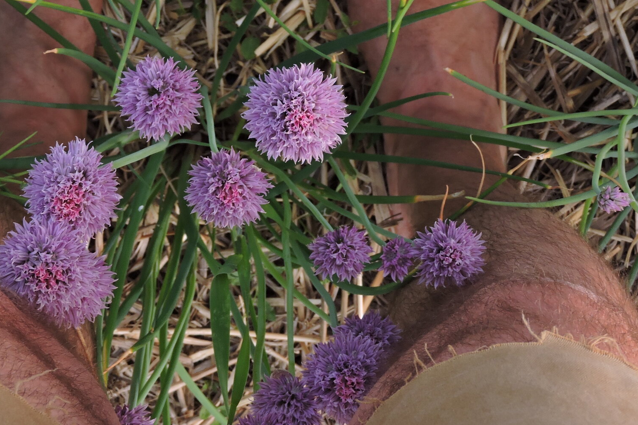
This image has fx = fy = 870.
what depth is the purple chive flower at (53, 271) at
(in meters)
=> I'd estimate 0.320 m.
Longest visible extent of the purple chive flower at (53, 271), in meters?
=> Probably 0.045 m.
